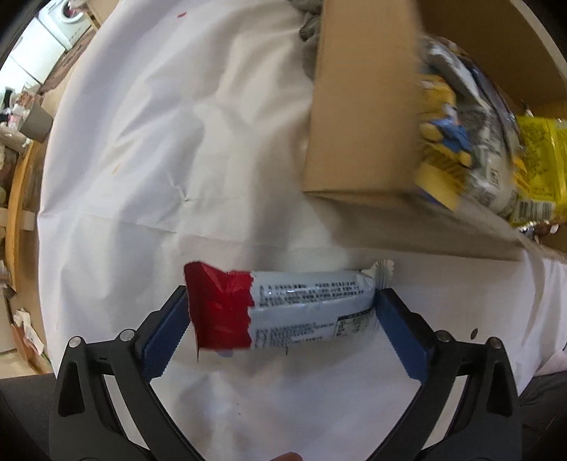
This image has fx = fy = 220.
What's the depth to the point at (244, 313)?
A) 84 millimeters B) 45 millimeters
A)
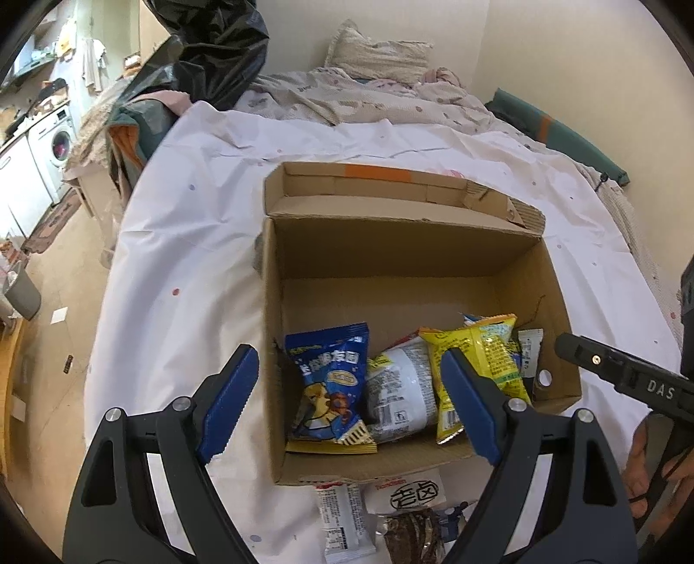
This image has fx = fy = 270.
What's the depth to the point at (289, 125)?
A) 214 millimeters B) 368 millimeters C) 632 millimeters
C)
